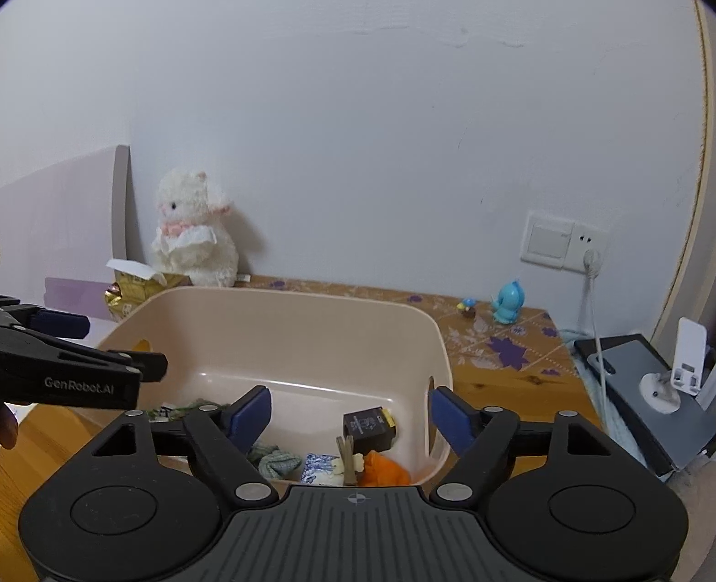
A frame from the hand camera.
Prompt: depth from camera for point column 491, row 249
Response: 22.3 inches

Prompt: Of point column 342, row 45 and point column 302, row 270, which lies nearer to the camera?
Response: point column 342, row 45

Prompt: Give me the depth of point column 511, row 291.
Response: 20.2 inches

Prompt: How far do you reckon point column 443, row 306 is from point column 302, row 270?
Response: 10.6 inches

Prompt: Check whether point column 150, row 364 lies at a greater depth than point column 443, row 306.
Response: no

